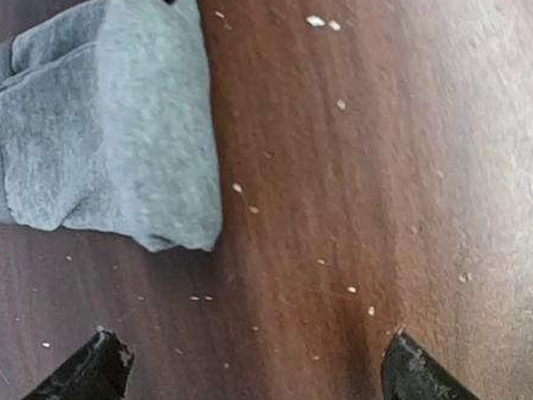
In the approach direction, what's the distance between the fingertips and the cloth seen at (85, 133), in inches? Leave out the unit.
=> 2.9
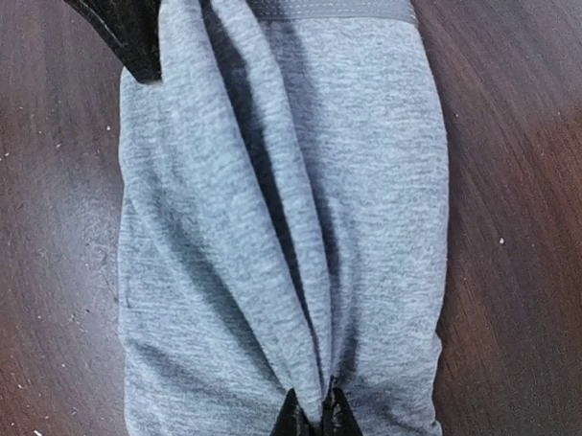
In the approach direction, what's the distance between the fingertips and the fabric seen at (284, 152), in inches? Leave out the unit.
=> 1.1
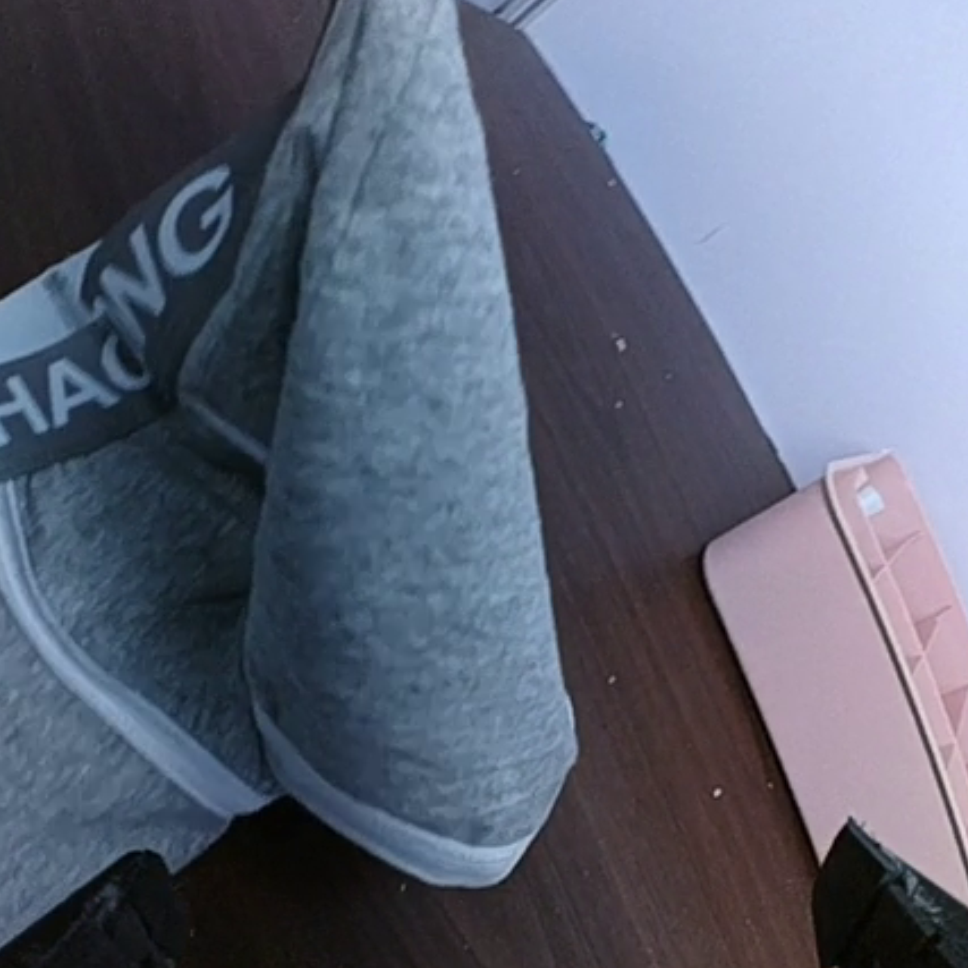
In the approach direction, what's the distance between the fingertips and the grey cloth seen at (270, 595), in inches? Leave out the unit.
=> 1.6
